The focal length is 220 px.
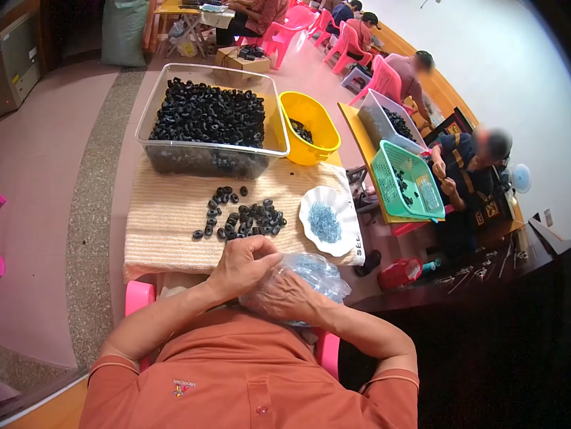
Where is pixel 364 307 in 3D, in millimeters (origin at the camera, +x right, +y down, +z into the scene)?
(494, 558, 1200)

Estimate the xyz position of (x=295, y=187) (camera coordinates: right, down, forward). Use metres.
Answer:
(0.026, -0.072, 0.588)

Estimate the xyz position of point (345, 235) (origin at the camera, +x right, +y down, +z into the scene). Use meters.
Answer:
(0.163, 0.055, 0.578)

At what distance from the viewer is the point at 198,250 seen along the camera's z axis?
41.7 cm

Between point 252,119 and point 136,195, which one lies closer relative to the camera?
point 136,195

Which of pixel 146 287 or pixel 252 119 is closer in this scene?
pixel 146 287

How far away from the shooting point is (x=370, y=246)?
136.0cm

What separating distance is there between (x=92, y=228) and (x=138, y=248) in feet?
2.164

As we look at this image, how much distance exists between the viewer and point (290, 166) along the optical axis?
59.9 centimetres

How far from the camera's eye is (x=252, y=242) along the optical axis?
0.334m

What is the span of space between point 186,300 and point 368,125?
0.975 meters

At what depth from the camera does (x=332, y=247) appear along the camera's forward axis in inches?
21.28

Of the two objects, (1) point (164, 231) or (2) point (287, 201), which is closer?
(1) point (164, 231)

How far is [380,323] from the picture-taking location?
339mm

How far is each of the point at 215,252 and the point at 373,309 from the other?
116.7cm

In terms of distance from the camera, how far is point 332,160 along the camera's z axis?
72.4 centimetres

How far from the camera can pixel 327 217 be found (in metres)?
0.547

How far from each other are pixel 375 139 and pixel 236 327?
892 mm

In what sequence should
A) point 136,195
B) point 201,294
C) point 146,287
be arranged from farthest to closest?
point 136,195, point 146,287, point 201,294

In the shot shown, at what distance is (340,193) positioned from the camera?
642 millimetres

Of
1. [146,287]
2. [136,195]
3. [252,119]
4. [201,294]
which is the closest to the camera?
[201,294]

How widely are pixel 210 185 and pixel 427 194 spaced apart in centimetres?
96.2

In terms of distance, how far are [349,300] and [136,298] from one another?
1.156 m
